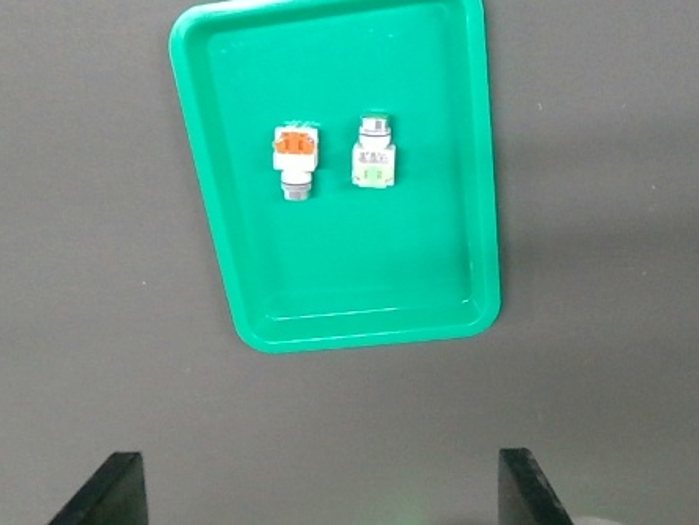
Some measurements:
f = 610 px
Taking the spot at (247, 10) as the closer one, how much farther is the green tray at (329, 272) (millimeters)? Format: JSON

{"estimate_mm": 106}

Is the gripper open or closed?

Open, with its fingers apart

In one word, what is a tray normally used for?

Holding

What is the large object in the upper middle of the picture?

A green plastic tray

